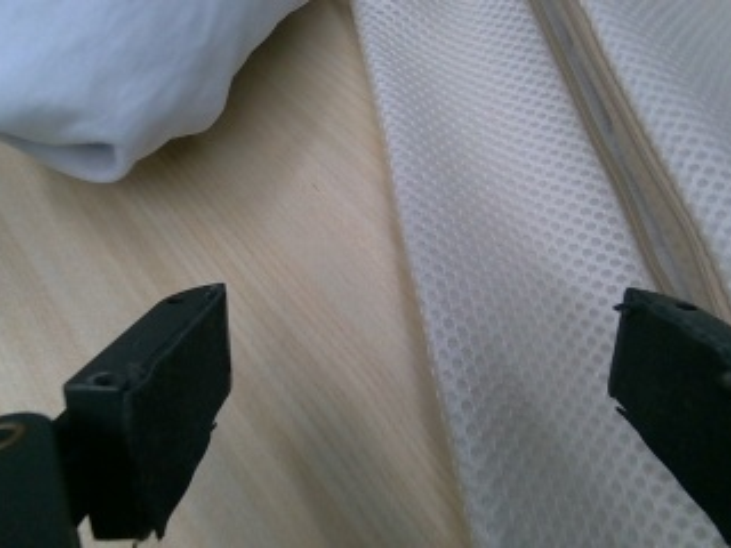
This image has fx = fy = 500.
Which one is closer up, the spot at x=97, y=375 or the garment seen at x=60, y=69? spot at x=97, y=375
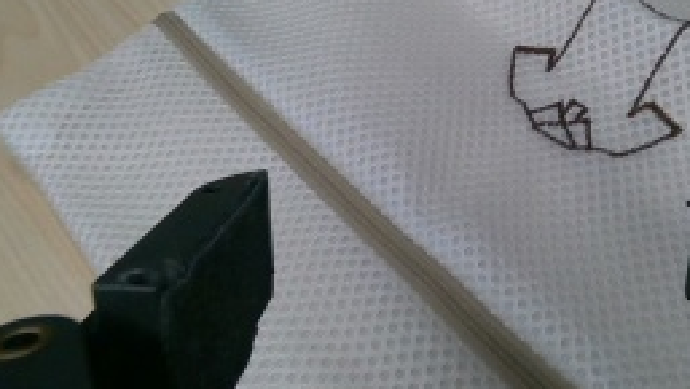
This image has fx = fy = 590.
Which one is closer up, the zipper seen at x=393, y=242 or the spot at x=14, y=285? zipper seen at x=393, y=242
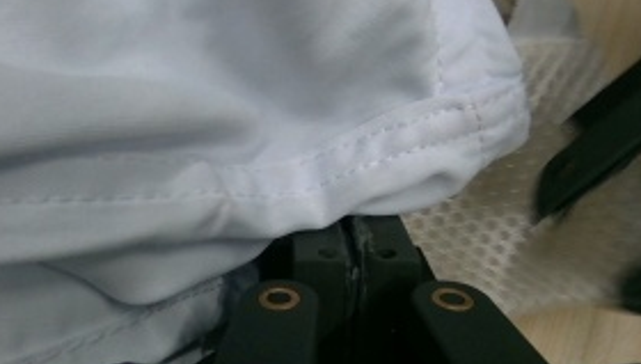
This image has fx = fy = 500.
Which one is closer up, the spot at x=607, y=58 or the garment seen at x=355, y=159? garment seen at x=355, y=159
